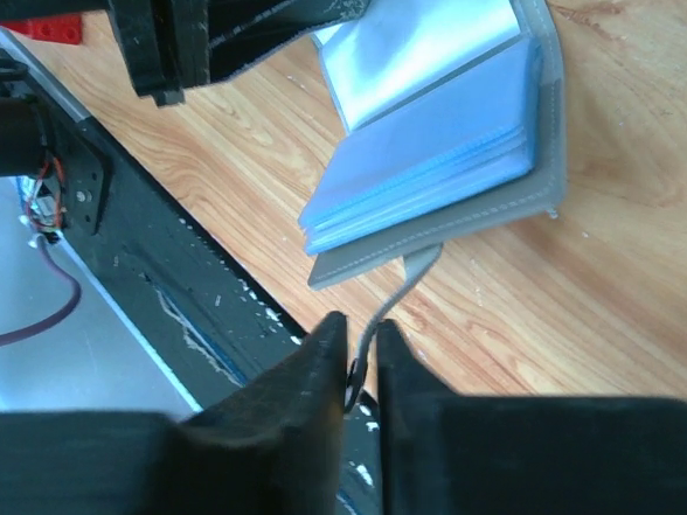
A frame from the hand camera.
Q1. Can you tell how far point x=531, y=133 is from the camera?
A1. It's 14.4 centimeters away.

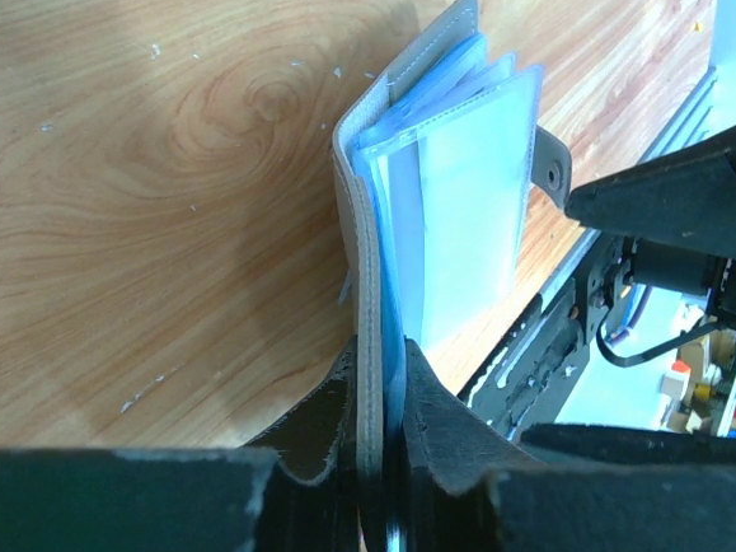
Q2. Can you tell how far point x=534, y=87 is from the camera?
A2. It's 15.0 centimeters away.

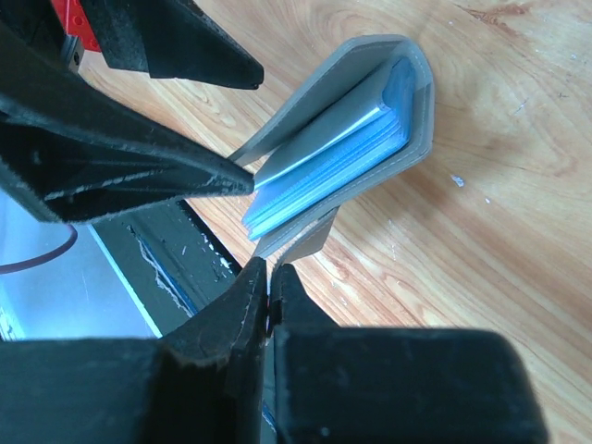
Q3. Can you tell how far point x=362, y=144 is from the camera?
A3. It's 14.9 centimeters away.

